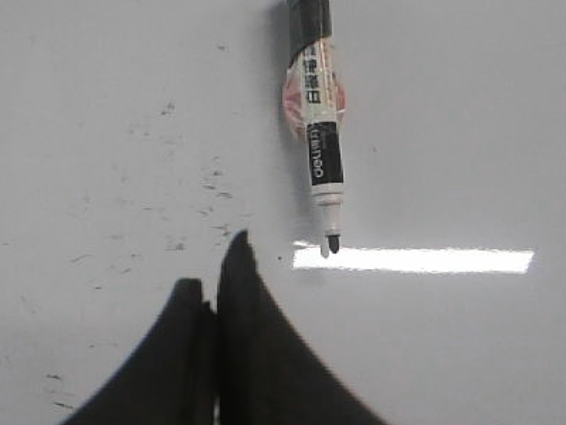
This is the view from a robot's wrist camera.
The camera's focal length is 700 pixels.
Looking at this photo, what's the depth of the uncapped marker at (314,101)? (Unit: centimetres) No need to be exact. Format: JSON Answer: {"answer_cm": 32}
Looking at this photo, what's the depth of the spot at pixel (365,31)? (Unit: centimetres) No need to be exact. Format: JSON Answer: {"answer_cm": 35}
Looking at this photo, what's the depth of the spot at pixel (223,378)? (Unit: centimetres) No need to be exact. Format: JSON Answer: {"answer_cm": 10}
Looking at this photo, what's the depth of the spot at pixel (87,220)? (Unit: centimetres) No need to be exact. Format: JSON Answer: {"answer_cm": 33}
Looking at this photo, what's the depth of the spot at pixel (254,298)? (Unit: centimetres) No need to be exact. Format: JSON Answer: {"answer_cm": 10}
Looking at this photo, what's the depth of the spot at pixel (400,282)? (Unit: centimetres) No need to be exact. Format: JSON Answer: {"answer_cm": 33}
